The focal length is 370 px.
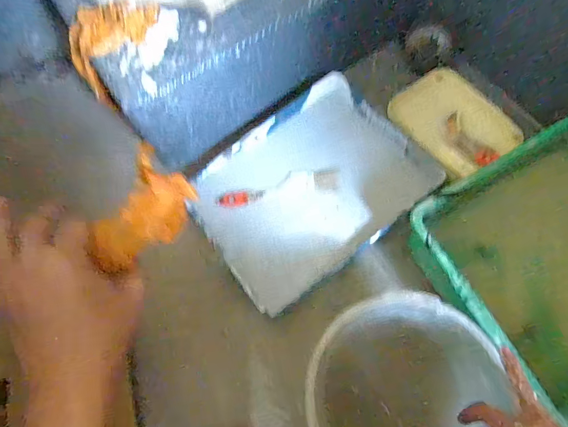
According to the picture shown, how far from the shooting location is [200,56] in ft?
1.837

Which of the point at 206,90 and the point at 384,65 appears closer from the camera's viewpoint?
the point at 206,90

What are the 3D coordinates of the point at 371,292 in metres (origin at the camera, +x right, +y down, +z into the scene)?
(0.146, 0.130, 0.613)

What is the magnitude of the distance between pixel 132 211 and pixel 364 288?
1.418 feet

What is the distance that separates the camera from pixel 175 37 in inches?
22.66

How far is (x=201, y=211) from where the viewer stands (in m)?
0.615

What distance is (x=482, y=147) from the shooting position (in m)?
0.593

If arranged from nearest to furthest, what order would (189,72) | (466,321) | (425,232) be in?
(466,321) → (425,232) → (189,72)

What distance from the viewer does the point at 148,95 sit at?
1.813ft

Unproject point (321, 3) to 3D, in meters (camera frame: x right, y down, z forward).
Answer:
(0.062, -0.343, 0.607)

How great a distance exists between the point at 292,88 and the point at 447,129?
0.279 metres

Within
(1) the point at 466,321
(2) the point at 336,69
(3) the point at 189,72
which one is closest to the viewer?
(1) the point at 466,321

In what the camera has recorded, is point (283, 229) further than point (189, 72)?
Yes

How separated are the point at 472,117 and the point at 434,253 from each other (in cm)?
28.9

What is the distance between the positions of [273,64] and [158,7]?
7.68 inches

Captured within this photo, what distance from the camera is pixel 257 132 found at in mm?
669

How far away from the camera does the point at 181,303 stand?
1.977 ft

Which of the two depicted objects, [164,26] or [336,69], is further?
[336,69]

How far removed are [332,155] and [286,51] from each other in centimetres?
19.1

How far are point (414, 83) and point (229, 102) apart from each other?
12.99 inches

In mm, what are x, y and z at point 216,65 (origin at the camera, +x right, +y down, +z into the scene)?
(-105, -228, 573)

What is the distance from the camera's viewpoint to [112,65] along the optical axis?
562mm

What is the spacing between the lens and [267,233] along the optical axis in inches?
24.29
